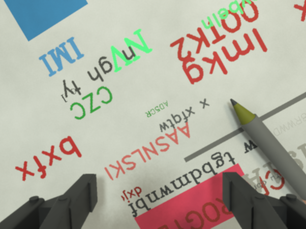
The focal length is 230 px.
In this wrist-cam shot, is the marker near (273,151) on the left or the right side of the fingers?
Right
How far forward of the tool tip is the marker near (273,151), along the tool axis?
1.7 cm
